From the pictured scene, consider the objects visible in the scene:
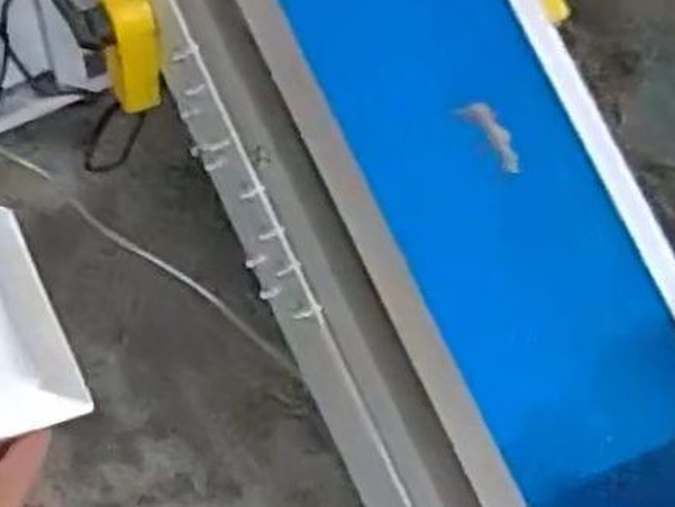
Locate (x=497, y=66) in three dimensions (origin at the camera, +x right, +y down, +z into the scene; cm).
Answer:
(11.8, -14.3, 81.2)

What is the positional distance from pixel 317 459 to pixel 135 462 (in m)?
0.27

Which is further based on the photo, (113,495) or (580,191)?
(113,495)

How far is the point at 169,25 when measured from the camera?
0.75 m

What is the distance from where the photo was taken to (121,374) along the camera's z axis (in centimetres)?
136.1

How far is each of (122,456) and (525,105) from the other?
822 mm

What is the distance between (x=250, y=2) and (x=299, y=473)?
927mm

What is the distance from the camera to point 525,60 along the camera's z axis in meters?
0.79

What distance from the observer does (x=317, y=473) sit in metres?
1.38

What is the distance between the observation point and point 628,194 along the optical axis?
2.540 feet

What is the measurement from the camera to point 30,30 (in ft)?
3.54

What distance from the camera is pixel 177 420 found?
137.1 centimetres

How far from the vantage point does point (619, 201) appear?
775 mm

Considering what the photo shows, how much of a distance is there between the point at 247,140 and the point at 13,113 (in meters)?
0.74

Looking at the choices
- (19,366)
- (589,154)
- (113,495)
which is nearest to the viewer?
(19,366)

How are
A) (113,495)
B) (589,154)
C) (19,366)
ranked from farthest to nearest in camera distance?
(113,495) → (589,154) → (19,366)

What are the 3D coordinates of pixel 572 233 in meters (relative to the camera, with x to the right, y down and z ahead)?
(0.175, -0.012, 0.805)

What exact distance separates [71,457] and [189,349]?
236 millimetres

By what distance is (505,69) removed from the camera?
0.81m

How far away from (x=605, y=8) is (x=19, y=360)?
1618 mm

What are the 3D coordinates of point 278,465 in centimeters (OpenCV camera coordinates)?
(-8.7, 30.9, 138.0)
